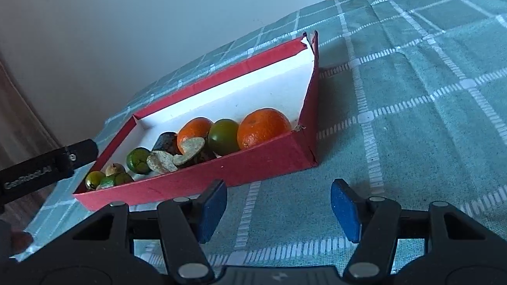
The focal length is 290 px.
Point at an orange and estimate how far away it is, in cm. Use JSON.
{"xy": [266, 124], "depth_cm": 22.3}
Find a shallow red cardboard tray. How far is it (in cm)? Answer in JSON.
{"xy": [292, 152], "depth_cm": 19.9}
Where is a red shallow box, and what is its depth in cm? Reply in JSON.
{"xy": [281, 79], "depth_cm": 35.5}
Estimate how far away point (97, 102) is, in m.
0.975
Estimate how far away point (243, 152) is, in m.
0.200
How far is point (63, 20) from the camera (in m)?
0.824
